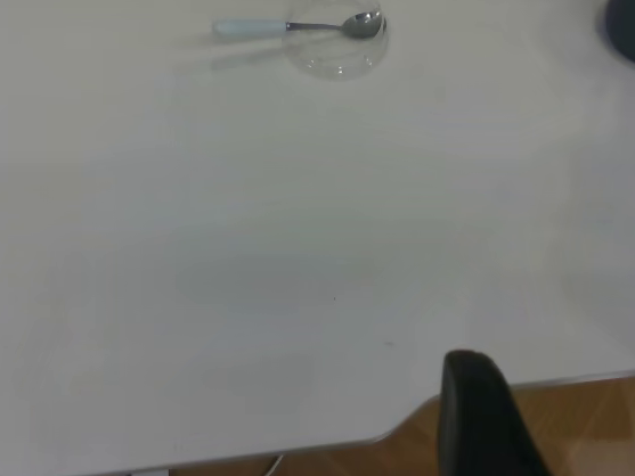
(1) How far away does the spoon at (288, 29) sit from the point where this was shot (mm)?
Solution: 585 millimetres.
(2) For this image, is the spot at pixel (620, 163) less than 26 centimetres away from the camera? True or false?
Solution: False.
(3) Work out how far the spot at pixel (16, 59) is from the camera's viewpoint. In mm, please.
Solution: 564 millimetres.
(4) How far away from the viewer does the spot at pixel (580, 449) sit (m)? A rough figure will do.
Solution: 1.31 metres.
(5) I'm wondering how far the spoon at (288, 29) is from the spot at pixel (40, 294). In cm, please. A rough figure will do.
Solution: 29 centimetres.
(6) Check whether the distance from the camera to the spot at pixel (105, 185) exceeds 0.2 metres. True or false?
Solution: True.
